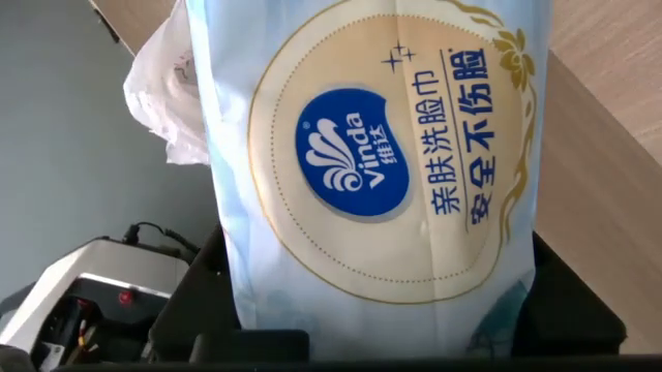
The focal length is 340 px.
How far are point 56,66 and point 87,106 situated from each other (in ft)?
0.502

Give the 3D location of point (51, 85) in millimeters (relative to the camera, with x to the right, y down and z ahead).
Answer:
(-822, -291, 993)

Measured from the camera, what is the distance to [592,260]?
442 millimetres

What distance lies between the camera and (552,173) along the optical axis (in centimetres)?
45.3

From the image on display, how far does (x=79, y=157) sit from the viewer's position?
3.222 feet

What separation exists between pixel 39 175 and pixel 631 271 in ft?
4.400

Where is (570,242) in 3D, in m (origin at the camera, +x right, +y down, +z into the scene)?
(0.315, 0.077, 0.442)

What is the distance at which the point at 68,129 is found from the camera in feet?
3.234

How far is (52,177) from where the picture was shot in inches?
38.10

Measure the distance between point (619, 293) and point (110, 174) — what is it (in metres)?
1.175

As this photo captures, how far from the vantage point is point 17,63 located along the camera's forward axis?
3.254 ft

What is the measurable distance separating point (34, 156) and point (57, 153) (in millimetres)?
60

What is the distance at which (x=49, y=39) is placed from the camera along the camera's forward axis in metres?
1.009

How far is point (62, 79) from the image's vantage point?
999 mm

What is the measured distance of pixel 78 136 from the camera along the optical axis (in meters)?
0.987

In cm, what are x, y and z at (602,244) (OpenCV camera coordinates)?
(36.2, 8.1, 44.8)
